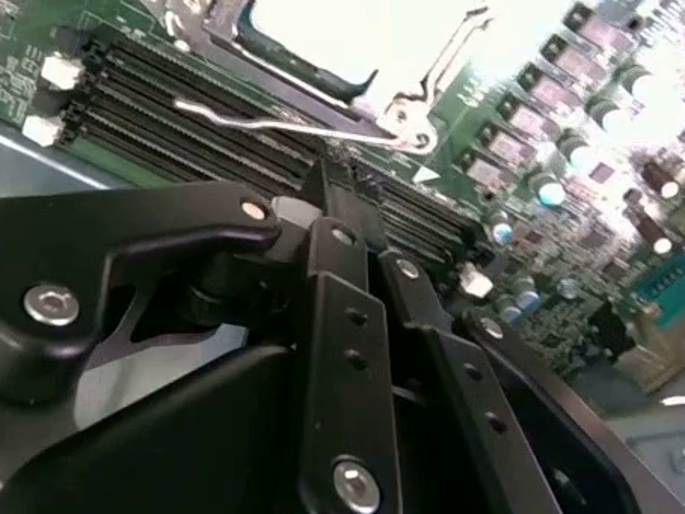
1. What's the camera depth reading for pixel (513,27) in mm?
175 mm
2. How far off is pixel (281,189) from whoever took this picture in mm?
201 mm
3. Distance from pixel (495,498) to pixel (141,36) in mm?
159 mm
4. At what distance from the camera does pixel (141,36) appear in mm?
173 mm
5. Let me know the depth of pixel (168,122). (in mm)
187 mm
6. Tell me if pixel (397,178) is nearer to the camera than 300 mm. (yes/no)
yes
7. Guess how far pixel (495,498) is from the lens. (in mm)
72 mm
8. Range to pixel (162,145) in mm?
190 mm
